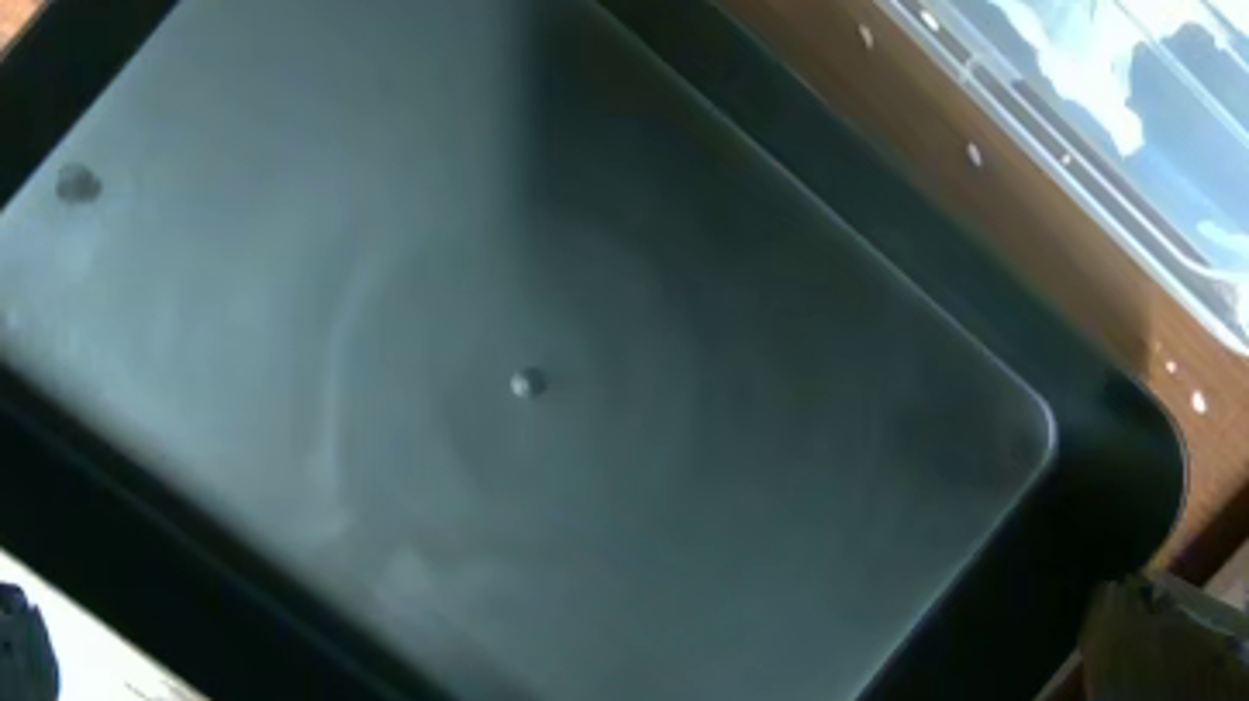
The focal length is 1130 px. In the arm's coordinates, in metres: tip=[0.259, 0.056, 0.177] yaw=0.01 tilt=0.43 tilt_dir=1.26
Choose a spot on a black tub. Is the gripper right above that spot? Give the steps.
Black tub: at (388, 305)
Spot straight below the gripper: (450, 340)
Error right in the picture: about -0.016 m
Error up in the picture: about 0.009 m
Picture right, in the arm's axes = (cos(yaw), sin(yaw)) = (cos(0.01), sin(0.01)) = (1.000, 0.010)
Picture up, in the arm's axes = (-sin(yaw), cos(yaw)) = (-0.010, 1.000)
Move = error right * picture right + error up * picture up = -0.016 * (1.000, 0.010) + 0.009 * (-0.010, 1.000) = (-0.016, 0.009) m
Target = tip + move = (0.259, 0.056) + (-0.016, 0.009) = (0.243, 0.065) m
Length of the move = sqrt((-0.016)^2 + 0.009^2) = 0.018 m
Lined up (within 0.02 m)? 0.018 < 0.02, so yes
